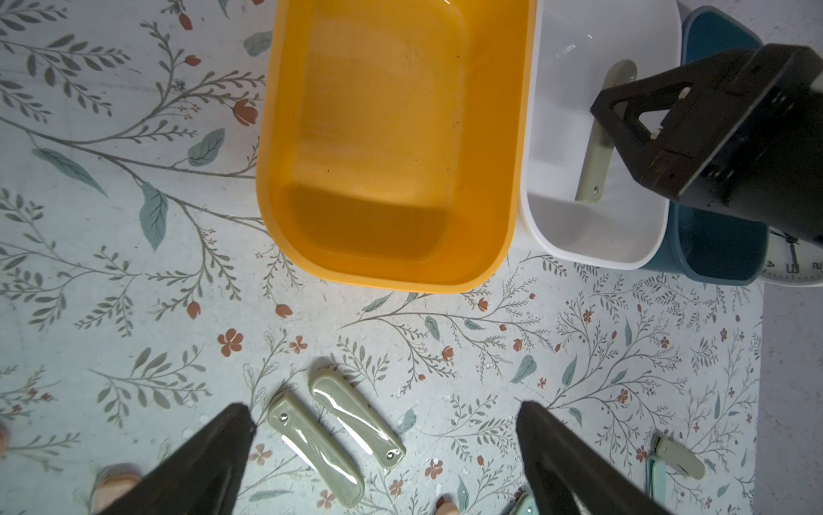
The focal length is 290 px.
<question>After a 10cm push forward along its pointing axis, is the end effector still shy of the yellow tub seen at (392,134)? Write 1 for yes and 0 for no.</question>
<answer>1</answer>
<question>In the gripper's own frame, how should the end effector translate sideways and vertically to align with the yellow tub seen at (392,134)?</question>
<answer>0.1cm right and 6.5cm up</answer>
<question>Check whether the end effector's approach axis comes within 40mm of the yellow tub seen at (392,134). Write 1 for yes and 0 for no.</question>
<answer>0</answer>
